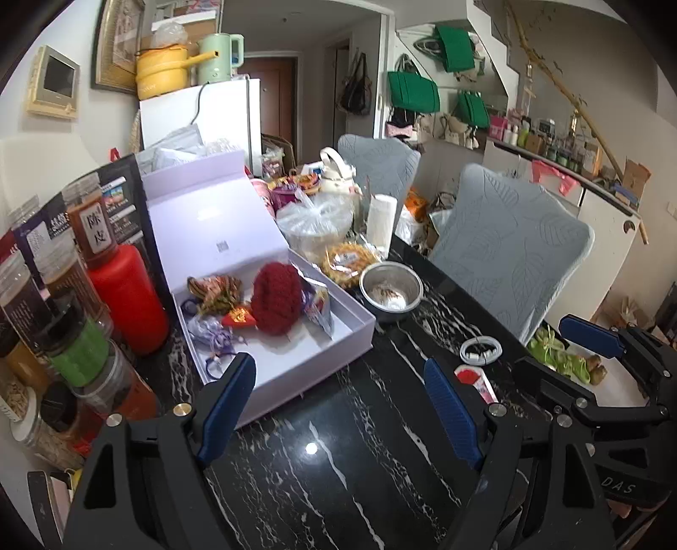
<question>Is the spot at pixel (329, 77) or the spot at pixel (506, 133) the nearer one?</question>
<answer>the spot at pixel (506, 133)</answer>
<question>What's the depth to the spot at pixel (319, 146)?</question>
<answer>312 centimeters</answer>
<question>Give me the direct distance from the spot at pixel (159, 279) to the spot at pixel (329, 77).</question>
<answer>322 centimeters</answer>
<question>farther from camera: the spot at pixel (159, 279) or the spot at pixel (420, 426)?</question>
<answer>the spot at pixel (159, 279)</answer>
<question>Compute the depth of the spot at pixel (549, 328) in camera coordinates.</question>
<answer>127 centimeters</answer>
